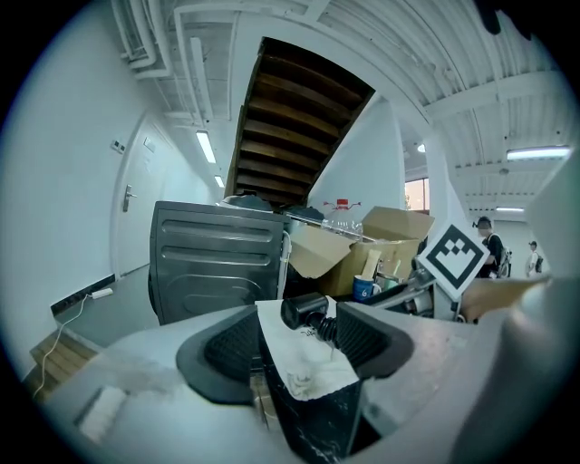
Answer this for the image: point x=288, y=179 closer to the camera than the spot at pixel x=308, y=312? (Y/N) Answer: N
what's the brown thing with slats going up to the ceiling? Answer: it's a wooden staircase seen from below.
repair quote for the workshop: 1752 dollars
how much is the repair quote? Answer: 1752 dollars
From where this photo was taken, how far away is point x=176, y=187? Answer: Somewhere near 85.2 inches.
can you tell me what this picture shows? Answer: a fisheye view from a gripper in a white room, with black gripper fingers up front, a cardboard box and a dark grey appliance-like box behind, and a couple of people off to the right.
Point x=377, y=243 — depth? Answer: I'd say 21.2 inches.
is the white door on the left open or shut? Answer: it's shut
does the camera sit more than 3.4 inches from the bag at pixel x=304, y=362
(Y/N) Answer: Y
